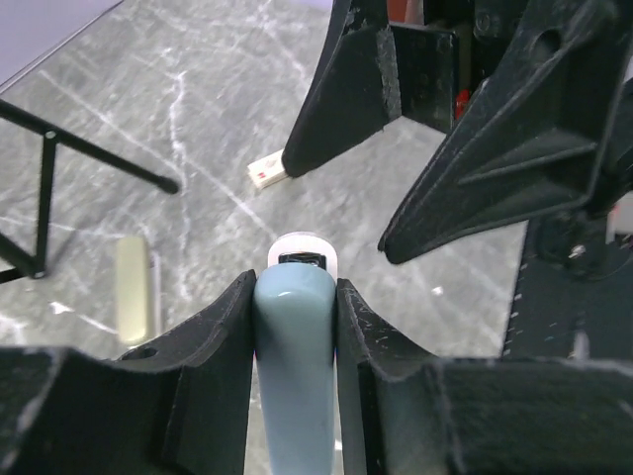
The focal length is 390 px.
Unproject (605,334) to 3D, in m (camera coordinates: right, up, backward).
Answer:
(0.284, -0.093, -0.374)

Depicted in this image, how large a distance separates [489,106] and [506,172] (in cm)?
2.4

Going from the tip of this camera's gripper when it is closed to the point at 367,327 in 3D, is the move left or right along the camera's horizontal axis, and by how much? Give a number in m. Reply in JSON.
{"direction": "right", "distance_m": 0.019}

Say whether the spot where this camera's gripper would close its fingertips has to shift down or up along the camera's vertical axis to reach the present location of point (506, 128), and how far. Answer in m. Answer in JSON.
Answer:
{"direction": "up", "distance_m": 0.052}

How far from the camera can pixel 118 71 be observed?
22.40 inches

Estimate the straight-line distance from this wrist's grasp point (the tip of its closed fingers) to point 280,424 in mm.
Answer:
50

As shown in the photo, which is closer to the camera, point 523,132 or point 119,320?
point 523,132

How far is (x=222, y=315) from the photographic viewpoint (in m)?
0.102

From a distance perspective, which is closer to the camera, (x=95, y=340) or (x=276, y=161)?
(x=95, y=340)

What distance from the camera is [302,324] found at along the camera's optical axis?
122 mm

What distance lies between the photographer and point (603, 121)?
4.75 inches

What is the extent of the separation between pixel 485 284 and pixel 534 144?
1.005ft

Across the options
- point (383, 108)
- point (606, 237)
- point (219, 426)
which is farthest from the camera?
point (606, 237)

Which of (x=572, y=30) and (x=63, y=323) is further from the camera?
(x=63, y=323)

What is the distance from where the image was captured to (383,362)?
0.232 feet

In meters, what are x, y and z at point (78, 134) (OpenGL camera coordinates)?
(-0.312, 0.139, -0.505)

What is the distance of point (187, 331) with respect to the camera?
91 mm

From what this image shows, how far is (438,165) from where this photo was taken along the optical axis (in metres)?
0.123

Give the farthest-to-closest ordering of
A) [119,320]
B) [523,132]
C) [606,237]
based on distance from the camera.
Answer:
[606,237], [119,320], [523,132]

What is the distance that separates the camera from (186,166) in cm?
47.8

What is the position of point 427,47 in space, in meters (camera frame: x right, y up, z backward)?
(0.051, 0.088, -0.174)

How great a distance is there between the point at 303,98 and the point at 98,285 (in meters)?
0.353

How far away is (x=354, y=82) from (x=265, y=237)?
0.261m

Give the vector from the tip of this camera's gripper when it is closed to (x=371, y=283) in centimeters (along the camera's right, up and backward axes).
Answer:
(6.4, -2.8, -25.4)

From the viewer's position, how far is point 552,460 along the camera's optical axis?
0.029 meters

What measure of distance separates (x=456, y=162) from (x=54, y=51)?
0.699m

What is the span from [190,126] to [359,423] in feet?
1.670
